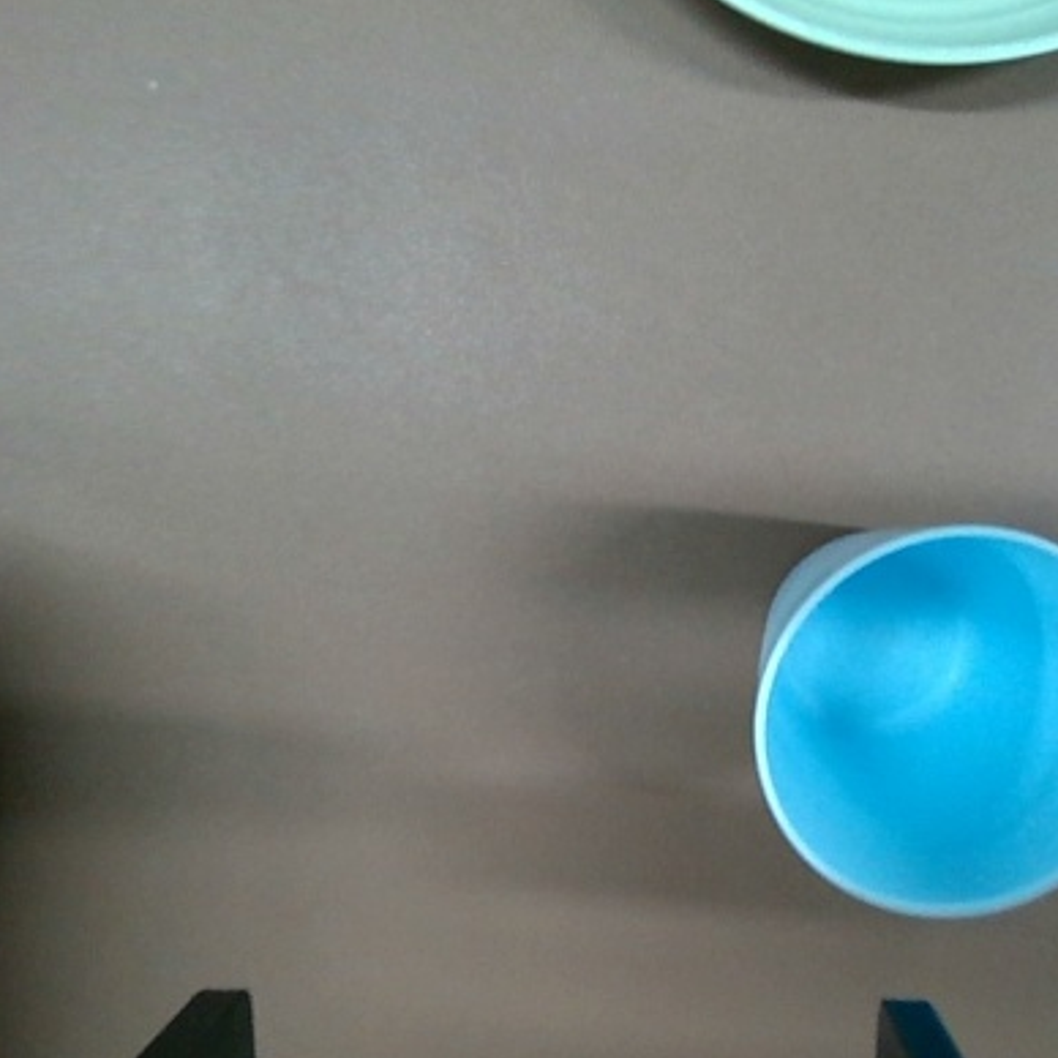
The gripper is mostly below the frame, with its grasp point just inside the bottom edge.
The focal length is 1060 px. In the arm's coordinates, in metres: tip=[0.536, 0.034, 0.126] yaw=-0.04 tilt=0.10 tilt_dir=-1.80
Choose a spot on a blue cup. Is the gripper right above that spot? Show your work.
Blue cup: pixel (961, 704)
Spot straight below the gripper: (604, 790)
Gap right in the picture: about 0.095 m
Gap up in the picture: about 0.027 m
Picture right, in the arm's axes = (cos(yaw), sin(yaw)) = (cos(-0.04), sin(-0.04)) = (0.999, -0.040)
Picture up, in the arm's axes = (-sin(yaw), cos(yaw)) = (0.040, 0.999)
Move = gap right * picture right + gap up * picture up = 0.095 * (0.999, -0.040) + 0.027 * (0.040, 0.999) = (0.096, 0.023) m
Goal = tip + move = (0.536, 0.034) + (0.096, 0.023) = (0.632, 0.057) m
Distance to move = sqrt(0.096^2 + 0.023^2) = 0.099 m
Lined up (within 0.02 m)? 0.099 >= 0.02, so no
